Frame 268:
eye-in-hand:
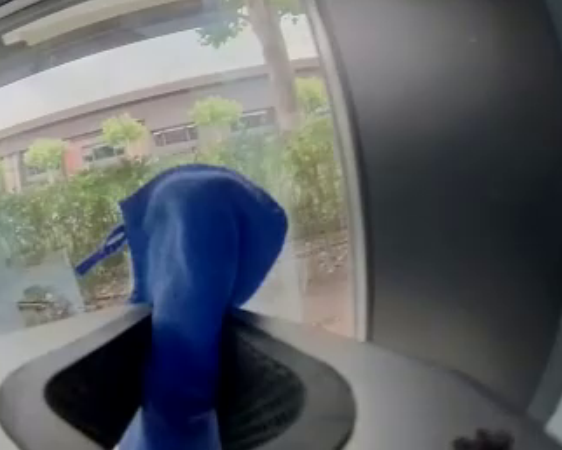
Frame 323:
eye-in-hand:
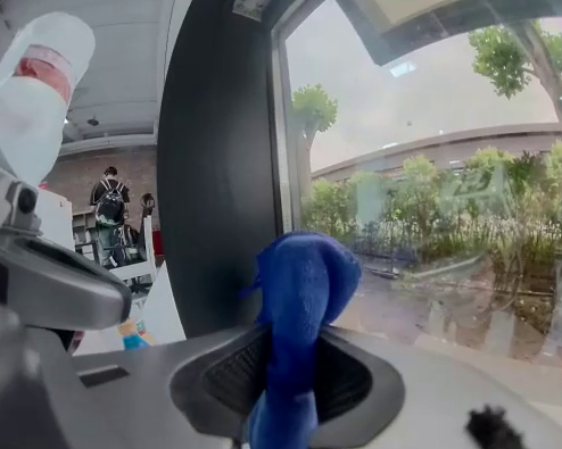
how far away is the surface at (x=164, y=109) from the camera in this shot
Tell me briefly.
I'd estimate 0.12 meters.

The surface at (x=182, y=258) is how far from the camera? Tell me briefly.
About 0.14 meters from the camera.

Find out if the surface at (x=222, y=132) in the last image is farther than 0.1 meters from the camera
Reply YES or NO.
YES

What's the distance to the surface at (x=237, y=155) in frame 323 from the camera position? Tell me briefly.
It's about 0.16 meters away.

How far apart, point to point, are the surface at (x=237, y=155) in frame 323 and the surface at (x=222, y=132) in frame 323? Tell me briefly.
0.03 meters or so.

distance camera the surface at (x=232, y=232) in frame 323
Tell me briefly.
Maybe 0.16 meters.

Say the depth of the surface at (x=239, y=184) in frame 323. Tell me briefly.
It's roughly 0.16 meters from the lens.

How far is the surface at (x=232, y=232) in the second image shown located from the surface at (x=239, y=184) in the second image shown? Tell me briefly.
approx 0.05 meters

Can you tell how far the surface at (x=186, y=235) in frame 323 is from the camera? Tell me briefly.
It's about 0.14 meters away.

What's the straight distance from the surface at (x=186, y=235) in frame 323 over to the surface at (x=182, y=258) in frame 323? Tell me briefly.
Approximately 0.02 meters.

